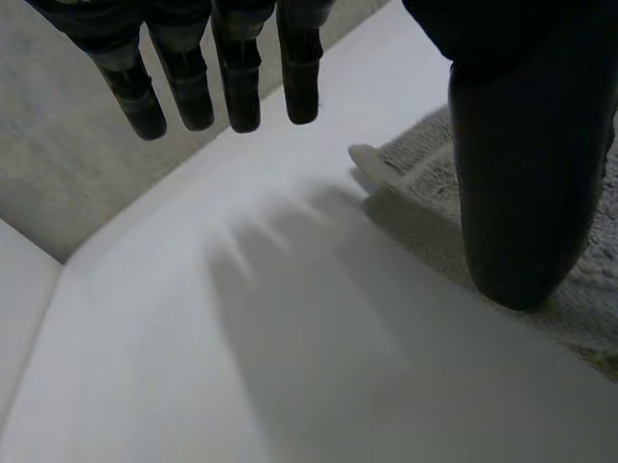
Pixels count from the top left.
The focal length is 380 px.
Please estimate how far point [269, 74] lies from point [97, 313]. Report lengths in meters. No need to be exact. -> Around 0.38 meters.
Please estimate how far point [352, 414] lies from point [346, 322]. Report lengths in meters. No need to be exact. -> Around 0.04 meters.
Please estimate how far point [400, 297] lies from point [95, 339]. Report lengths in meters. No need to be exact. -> Around 0.23 meters.
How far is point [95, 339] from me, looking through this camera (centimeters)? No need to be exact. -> Around 28 centimeters.
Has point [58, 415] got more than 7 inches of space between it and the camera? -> Yes.
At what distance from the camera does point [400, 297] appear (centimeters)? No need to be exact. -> Around 16 centimeters.
